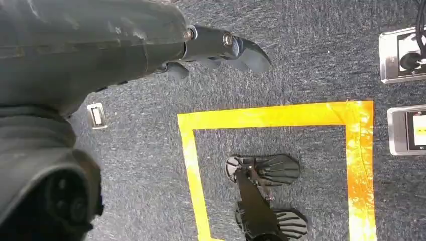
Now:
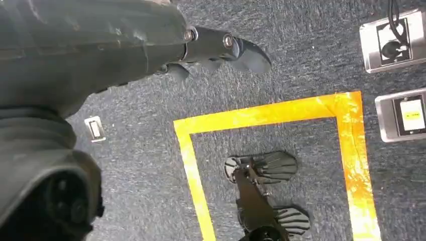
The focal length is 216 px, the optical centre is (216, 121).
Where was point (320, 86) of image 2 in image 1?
[331, 92]
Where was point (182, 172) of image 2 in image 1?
[182, 166]
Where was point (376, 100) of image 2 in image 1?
[388, 111]
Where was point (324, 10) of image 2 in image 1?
[344, 14]
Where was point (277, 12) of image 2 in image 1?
[294, 12]
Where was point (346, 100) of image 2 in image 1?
[357, 108]
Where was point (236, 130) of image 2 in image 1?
[241, 130]
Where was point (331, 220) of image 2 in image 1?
[329, 227]
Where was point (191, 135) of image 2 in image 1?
[194, 130]
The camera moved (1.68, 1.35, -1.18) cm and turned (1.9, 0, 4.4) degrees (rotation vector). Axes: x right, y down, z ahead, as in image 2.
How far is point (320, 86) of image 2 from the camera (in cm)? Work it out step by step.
Same point in image 1: (331, 92)
Lens distortion: small
Corrected for the turn = (331, 92) rotated by (-1.9, 0, -4.4) degrees = (328, 91)
Parallax in x = 328 - 320 = 8 px, too small to triangulate
Depth ≈ 54.5 cm
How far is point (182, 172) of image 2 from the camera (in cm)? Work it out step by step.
Same point in image 1: (182, 166)
Lens distortion: small
Corrected for the turn = (182, 166) rotated by (-1.9, 0, -4.4) degrees = (186, 176)
Parallax in x = 186 - 182 = 4 px, too small to triangulate
Depth ≈ 81.1 cm
